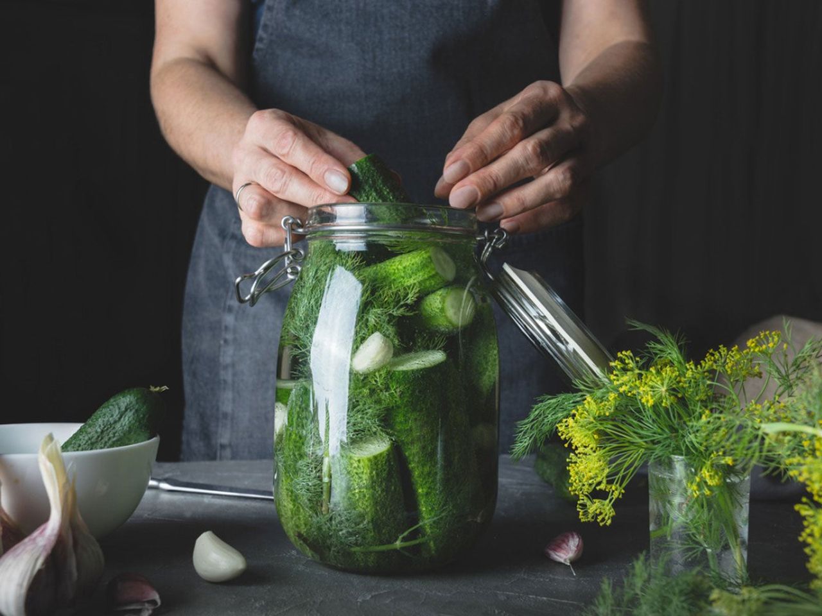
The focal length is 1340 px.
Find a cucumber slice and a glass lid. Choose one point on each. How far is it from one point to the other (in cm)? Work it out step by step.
Cucumber slice: pixel (411, 271), depth: about 76.2 cm
Glass lid: pixel (550, 323), depth: about 81.5 cm
Offset across the image: about 8.9 cm
Depth offset = 81.5 - 76.2 = 5.3 cm
Distance = sqrt(offset across the image^2 + depth offset^2) = sqrt(8.9^2 + 5.3^2) = 10.4 cm
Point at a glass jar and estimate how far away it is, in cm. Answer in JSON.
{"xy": [393, 381], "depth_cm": 74.6}
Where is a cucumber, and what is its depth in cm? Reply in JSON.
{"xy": [435, 453], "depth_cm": 75.8}
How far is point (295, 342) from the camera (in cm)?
79.9
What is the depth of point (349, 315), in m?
0.762
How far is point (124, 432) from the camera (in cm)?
84.4
